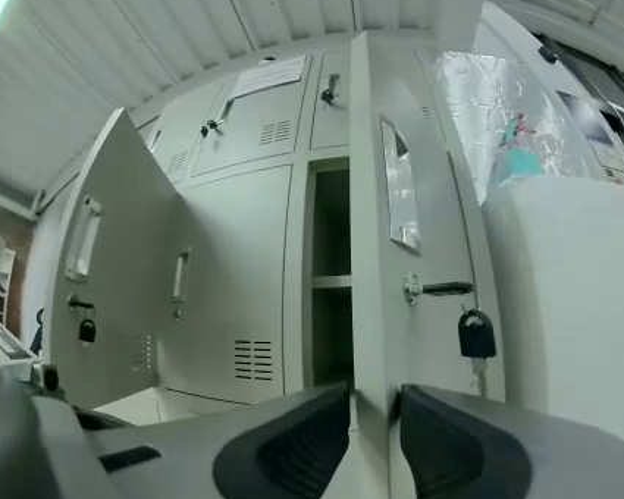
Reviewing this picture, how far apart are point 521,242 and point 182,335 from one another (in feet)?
1.927

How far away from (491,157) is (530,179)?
0.172m

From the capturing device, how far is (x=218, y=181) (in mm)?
484

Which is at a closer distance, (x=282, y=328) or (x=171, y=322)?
(x=282, y=328)

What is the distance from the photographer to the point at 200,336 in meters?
0.377

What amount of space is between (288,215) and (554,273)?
422 millimetres

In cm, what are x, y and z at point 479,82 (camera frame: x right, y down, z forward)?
(47.1, -53.9, 47.4)

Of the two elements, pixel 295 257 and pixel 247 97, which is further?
pixel 247 97

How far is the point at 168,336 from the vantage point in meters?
0.402

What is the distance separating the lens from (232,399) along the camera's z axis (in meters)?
0.321

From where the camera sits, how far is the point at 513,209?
0.238 meters

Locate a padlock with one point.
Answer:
(474,332)

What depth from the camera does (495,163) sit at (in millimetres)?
351

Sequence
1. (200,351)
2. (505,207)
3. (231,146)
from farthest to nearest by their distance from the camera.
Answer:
(231,146), (200,351), (505,207)

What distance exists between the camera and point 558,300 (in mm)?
166

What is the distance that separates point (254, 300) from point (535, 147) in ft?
2.044

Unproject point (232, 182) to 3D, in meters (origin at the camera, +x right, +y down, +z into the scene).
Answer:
(-0.168, -0.139, 0.467)

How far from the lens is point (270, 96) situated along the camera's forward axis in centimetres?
54.9
